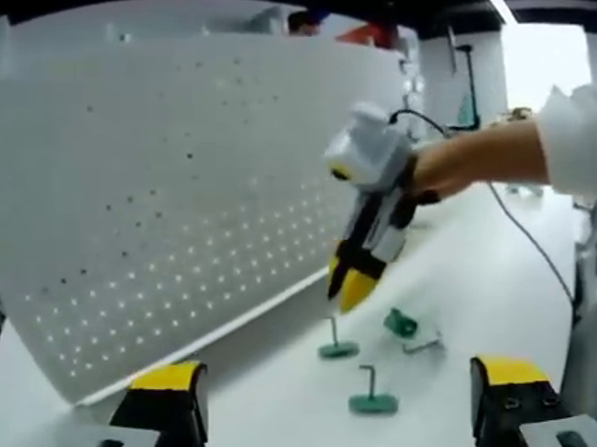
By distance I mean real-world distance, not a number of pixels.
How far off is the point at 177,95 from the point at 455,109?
4.966 meters

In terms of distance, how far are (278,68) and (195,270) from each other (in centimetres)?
27.7

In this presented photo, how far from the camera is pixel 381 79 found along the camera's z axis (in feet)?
1.642

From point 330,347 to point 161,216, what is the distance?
0.238 metres

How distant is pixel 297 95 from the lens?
39.0cm

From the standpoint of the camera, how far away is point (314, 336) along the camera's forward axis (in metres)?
0.349

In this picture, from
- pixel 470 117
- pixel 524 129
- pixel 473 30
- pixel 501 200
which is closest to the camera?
pixel 524 129

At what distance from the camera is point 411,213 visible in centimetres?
26.4

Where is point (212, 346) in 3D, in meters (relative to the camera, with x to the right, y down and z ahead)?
(-0.115, 0.157, 0.356)

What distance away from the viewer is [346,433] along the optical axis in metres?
0.213

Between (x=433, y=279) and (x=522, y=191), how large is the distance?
554mm

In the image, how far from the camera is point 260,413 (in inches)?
9.78

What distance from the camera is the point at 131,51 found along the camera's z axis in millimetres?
242

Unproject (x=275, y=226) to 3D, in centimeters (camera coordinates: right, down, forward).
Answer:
(-3.1, 0.4, 40.8)

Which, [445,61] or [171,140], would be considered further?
[445,61]

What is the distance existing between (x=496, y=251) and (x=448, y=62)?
4965 mm

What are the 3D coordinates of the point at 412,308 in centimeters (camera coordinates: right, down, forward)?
(14.7, 11.1, 35.9)

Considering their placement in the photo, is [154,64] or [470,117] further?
[470,117]

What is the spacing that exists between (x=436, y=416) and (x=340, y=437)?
0.285 feet

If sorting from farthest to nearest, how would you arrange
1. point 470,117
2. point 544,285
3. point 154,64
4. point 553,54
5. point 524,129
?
1. point 553,54
2. point 470,117
3. point 544,285
4. point 154,64
5. point 524,129

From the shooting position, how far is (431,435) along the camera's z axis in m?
0.188

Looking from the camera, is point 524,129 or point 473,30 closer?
point 524,129

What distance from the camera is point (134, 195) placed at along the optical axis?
281 millimetres
